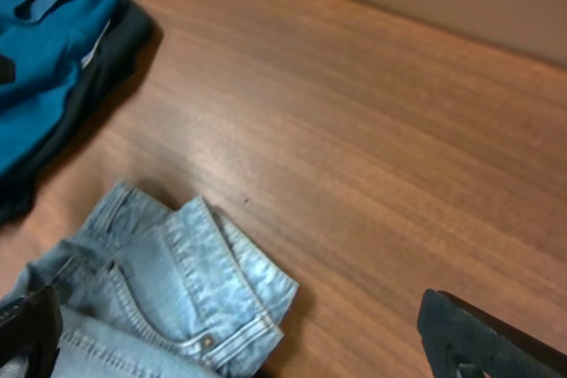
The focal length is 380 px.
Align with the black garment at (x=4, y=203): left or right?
Going by the photo, left.
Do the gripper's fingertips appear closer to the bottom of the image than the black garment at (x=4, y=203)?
Yes.
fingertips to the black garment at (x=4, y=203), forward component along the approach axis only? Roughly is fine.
Approximately 27cm.
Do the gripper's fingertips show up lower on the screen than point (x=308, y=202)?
Yes.
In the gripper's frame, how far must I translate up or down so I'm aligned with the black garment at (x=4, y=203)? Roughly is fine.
Shift 12cm down.
